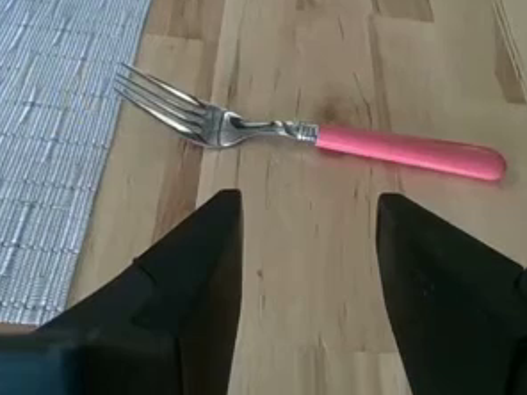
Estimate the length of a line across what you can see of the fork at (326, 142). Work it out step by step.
Physical size ≈ 19.3 cm
Opposite edges: (120, 95), (493, 181)
Size in pixels = √((493 - 120)² + (181 - 95)²) = 383 px
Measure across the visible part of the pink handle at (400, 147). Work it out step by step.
Physical size ≈ 9.3 cm
Opposite edges: (319, 132), (504, 167)
Size in pixels = √((504 - 319)² + (167 - 132)²) = 188 px
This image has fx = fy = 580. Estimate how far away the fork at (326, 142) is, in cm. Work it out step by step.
Distance = focal length × physical size / size in pixels = 580 × 19.3 / 383 = 29.2 cm
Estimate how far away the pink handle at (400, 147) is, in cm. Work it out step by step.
Distance = focal length × physical size / size in pixels = 580 × 9.3 / 188 = 28.7 cm
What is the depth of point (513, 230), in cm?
27.0
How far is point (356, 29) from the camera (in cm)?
35.2
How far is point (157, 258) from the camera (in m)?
0.075
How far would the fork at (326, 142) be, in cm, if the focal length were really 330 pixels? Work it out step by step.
Distance = focal length × physical size / size in pixels = 330 × 19.3 / 383 = 16.6 cm
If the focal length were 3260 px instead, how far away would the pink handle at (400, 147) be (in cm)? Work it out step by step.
Distance = focal length × physical size / size in pixels = 3260 × 9.3 / 188 = 161.3 cm
